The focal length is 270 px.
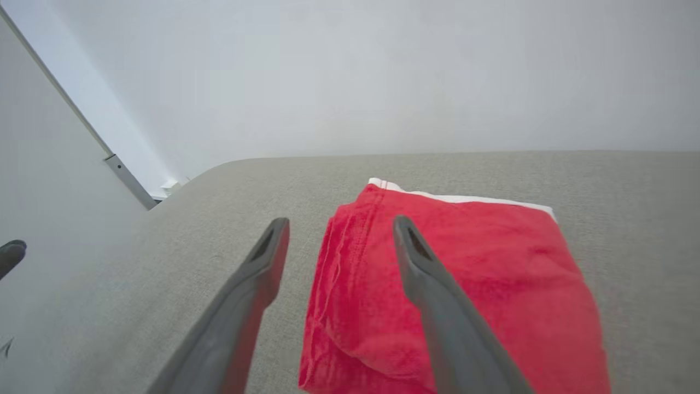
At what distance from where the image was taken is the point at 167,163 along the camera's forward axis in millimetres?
1010

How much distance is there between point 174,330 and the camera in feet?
0.857

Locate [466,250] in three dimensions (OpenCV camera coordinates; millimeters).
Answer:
(77, 22, 178)

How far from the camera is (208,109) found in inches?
29.39

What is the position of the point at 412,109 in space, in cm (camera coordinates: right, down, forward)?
(12.0, -21.1, 52.2)

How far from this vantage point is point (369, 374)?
0.475ft

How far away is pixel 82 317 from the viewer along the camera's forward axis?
0.334 meters

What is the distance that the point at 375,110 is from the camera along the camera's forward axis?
55.4 cm

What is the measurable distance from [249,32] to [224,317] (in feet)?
2.198

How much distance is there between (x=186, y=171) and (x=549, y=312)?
1136mm

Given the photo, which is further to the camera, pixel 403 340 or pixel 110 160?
pixel 110 160

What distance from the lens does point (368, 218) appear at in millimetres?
205

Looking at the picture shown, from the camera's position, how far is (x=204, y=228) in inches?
15.63

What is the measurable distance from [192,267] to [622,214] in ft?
1.437

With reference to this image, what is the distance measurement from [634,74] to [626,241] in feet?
1.134

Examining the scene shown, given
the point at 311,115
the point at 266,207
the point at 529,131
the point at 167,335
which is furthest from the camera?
the point at 311,115

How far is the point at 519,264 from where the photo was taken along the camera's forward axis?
16.0 cm

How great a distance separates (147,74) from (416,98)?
780mm

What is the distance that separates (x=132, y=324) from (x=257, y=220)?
0.593ft

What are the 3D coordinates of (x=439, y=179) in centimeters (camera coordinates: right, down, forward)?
(10.7, -4.6, 32.4)

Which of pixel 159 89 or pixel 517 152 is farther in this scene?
pixel 159 89

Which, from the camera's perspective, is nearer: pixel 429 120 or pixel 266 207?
pixel 266 207

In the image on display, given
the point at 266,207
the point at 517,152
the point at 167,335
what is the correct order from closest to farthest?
1. the point at 167,335
2. the point at 517,152
3. the point at 266,207
